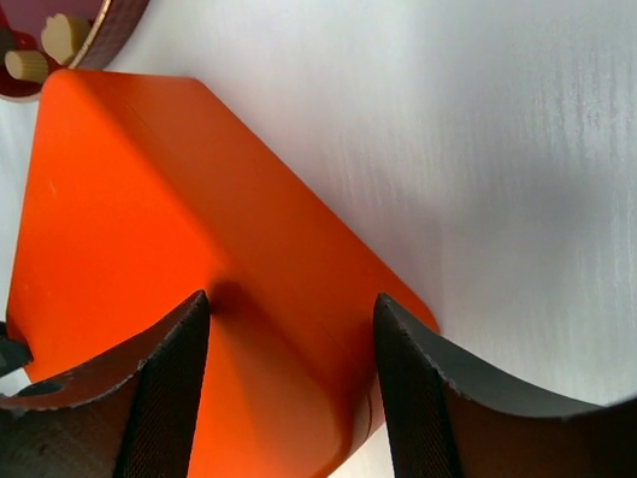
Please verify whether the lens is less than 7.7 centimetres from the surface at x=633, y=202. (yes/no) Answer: No
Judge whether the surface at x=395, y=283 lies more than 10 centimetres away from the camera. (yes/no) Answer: Yes
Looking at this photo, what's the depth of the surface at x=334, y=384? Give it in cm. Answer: About 12.8 centimetres
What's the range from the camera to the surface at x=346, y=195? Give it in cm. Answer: About 18.6 centimetres
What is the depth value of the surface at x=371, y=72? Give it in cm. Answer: About 16.9 centimetres
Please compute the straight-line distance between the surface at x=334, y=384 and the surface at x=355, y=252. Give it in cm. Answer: About 6.1 centimetres
